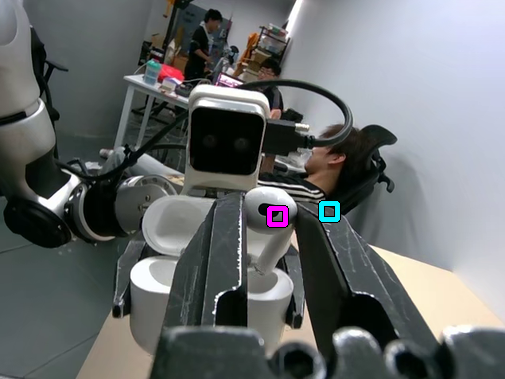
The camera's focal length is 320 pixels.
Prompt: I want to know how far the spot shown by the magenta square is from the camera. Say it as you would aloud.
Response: ten centimetres

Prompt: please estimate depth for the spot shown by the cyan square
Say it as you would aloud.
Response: eight centimetres

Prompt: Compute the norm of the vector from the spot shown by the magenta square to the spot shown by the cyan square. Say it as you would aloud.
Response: two centimetres

